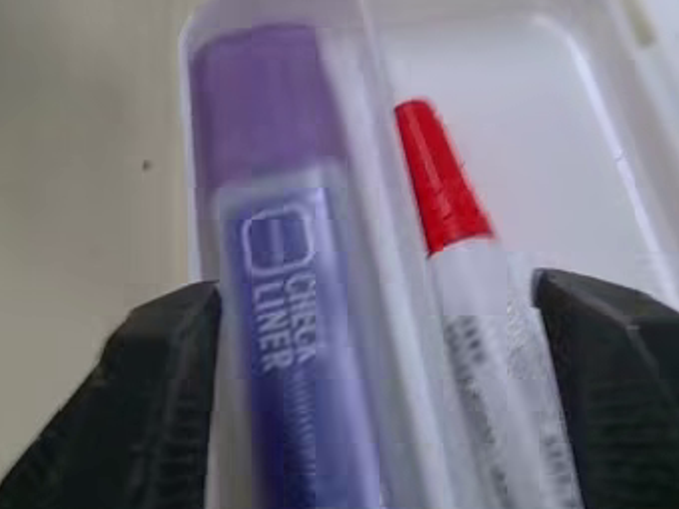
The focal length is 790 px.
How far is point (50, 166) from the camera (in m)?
0.173
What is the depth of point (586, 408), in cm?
8.7
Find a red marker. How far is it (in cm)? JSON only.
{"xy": [446, 190], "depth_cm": 14.8}
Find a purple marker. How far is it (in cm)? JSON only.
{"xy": [298, 402], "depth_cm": 12.3}
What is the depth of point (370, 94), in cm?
16.9
